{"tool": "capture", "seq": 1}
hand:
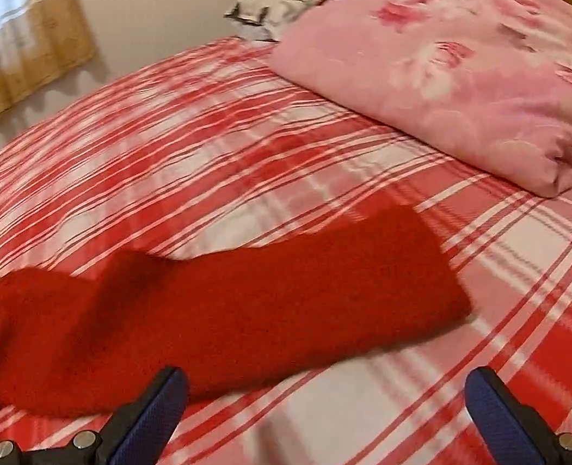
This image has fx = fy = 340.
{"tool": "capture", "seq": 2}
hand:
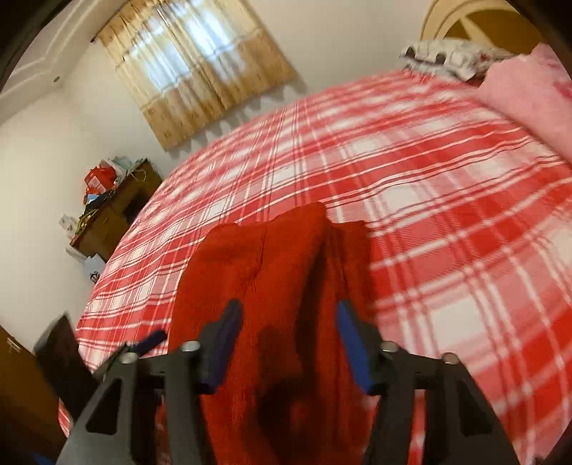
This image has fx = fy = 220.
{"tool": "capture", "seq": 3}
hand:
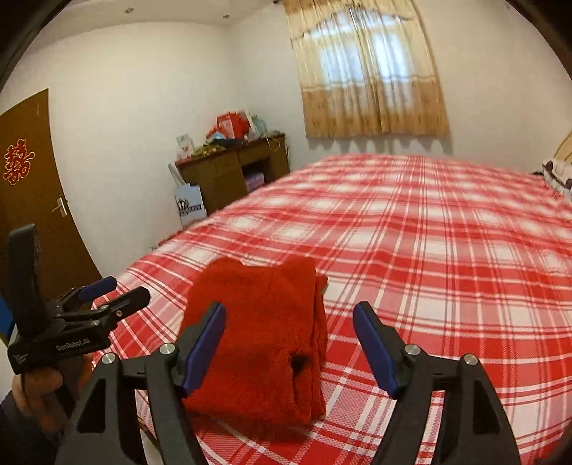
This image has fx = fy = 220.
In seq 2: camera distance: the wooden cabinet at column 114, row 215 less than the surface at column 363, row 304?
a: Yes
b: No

b

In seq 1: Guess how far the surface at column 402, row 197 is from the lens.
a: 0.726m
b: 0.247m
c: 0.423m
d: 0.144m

b

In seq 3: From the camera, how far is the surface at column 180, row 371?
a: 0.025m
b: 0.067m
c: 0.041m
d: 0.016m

b

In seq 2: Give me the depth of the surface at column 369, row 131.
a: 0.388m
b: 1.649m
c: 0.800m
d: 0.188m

a

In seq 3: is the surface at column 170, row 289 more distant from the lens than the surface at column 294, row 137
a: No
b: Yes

a

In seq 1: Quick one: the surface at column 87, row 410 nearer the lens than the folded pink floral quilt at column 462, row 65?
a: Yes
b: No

a

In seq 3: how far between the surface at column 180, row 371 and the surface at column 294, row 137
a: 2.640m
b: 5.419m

a

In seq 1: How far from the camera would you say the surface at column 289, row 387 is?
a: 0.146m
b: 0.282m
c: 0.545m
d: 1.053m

a

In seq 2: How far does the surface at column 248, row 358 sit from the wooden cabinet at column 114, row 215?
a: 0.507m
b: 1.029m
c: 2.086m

c

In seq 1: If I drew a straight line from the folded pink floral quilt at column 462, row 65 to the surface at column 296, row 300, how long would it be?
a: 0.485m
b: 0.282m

b

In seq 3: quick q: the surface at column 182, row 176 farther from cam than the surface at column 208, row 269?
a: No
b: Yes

b

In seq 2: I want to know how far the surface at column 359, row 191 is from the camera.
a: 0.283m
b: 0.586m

a

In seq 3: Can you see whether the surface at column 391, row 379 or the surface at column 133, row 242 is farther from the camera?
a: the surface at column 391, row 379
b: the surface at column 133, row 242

b

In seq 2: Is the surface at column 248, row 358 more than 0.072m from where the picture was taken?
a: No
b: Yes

b

